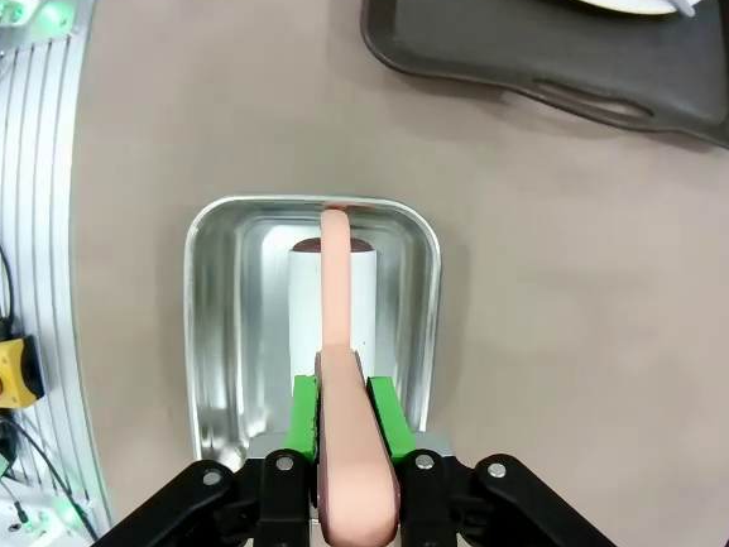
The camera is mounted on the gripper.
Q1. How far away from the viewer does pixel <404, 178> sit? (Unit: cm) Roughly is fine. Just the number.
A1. 27

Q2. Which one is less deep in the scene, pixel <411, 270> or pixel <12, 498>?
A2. pixel <411, 270>

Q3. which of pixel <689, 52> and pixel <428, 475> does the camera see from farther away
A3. pixel <689, 52>

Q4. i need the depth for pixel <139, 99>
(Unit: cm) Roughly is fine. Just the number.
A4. 27

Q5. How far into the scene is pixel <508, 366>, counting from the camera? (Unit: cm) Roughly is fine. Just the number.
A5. 28

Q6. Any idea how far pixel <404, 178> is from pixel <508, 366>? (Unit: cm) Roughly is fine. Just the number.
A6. 13

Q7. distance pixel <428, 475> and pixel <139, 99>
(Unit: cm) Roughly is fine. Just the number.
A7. 29

